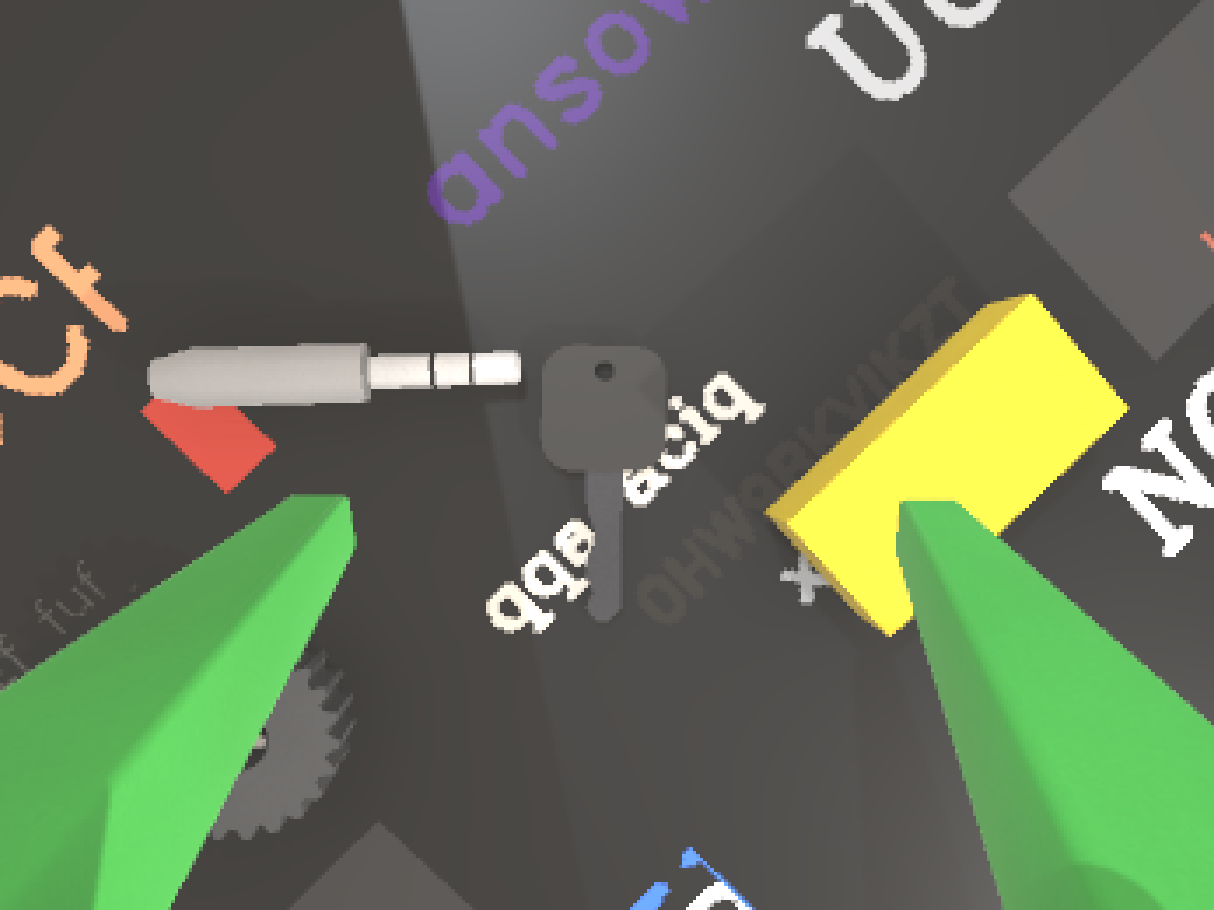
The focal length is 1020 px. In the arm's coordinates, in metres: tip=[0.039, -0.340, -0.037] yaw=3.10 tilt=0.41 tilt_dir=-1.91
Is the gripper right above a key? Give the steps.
Key: pixel (603, 442)
Spot straight below the gripper: (605, 491)
Offset right in the image: about 0.000 m
Offset up in the image: about 0.010 m
Image right, in the arm's axes = (cos(yaw), sin(yaw)) = (cos(3.10), sin(3.10)) = (-0.999, 0.042)
Image up, in the arm's axes = (-sin(yaw), cos(yaw)) = (-0.042, -0.999)
Move = offset right * image right + offset up * image up = 0.000 * (-0.999, 0.042) + 0.010 * (-0.042, -0.999) = (0.000, -0.010) m
New position = tip + move = (0.039, -0.340) + (0.000, -0.010) = (0.039, -0.350) m
Length of the move = sqrt(0.000^2 + (-0.010)^2) = 0.010 m
Lined up (within 0.02 m)? 0.010 < 0.02, so yes
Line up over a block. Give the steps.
Block: pixel (949, 442)
Spot straight below the gripper: (605, 491)
Offset right in the image: about 0.067 m
Offset up in the image: about 0.011 m
Image right, in the arm's axes = (cos(yaw), sin(yaw)) = (cos(3.10), sin(3.10)) = (-0.999, 0.042)
Image up, in the arm's axes = (-sin(yaw), cos(yaw)) = (-0.042, -0.999)
Move = offset right * image right + offset up * image up = 0.067 * (-0.999, 0.042) + 0.011 * (-0.042, -0.999) = (-0.067, -0.008) m
New position = tip + move = (0.039, -0.340) + (-0.067, -0.008) = (-0.028, -0.348) m
Length of the move = sqrt((-0.067)^2 + (-0.008)^2) = 0.067 m
Lined up already (within 0.02 m)? 0.067 >= 0.02, so no
